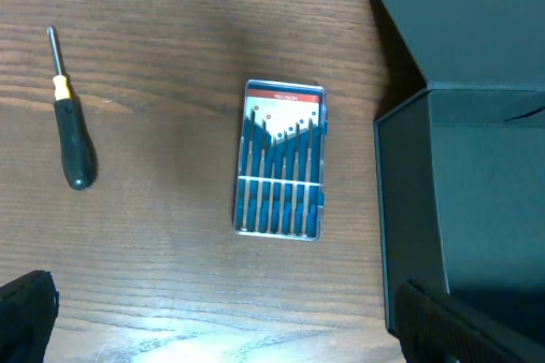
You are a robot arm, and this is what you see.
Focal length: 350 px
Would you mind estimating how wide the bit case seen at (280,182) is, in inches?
2.8 in
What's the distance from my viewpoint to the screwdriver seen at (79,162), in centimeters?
27.6 cm
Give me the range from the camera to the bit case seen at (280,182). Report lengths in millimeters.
291 mm
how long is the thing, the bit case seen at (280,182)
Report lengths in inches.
5.3 in
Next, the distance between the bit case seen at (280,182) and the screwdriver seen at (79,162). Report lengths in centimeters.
16.3 cm
